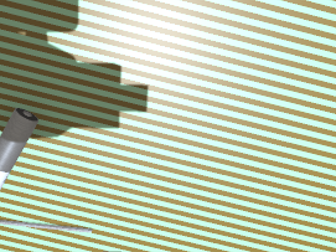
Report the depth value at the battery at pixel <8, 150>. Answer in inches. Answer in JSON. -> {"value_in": 11.3}
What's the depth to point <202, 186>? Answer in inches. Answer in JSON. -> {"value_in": 13.6}
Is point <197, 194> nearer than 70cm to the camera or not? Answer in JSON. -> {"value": true}
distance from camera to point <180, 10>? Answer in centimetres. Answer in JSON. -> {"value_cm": 30.3}
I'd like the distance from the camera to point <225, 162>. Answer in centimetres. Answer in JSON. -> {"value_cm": 34.2}
